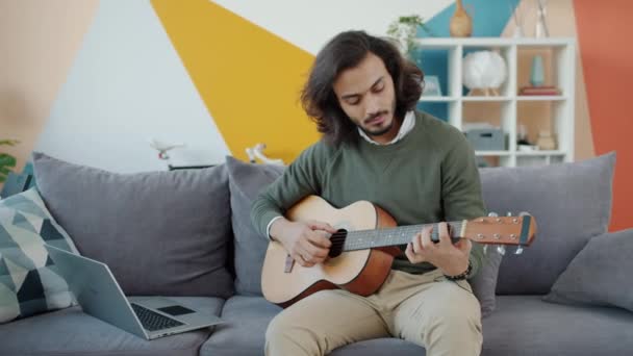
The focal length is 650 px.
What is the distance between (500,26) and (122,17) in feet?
7.29

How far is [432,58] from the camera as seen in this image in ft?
12.7

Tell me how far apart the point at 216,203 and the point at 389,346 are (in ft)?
2.80

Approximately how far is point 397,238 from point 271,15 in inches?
100

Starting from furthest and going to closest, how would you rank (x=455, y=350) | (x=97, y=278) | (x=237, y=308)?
(x=237, y=308), (x=97, y=278), (x=455, y=350)

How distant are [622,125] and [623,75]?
293mm

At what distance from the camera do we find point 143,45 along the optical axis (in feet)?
12.3

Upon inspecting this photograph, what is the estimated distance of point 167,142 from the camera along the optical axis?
3.78 metres

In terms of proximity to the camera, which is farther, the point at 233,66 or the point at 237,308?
the point at 233,66

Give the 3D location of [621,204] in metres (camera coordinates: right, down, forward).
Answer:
(1.80, 0.16, 3.82)

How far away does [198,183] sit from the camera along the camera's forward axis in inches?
87.4

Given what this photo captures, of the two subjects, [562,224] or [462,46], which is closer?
[562,224]

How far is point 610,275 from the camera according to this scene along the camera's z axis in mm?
1776

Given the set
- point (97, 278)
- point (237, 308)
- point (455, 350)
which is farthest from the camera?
point (237, 308)

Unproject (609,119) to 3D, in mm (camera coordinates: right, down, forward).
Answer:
(1735, -348, 3826)

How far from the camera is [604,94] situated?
12.5 ft

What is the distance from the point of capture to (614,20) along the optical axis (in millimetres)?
3787

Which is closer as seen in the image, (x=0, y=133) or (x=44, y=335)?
(x=44, y=335)

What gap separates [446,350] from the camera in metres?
1.41

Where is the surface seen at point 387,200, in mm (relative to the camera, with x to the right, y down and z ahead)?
(192, 60, 1743)

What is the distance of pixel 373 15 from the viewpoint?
3807 millimetres

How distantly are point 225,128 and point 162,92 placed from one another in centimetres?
42

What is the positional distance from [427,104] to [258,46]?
106cm
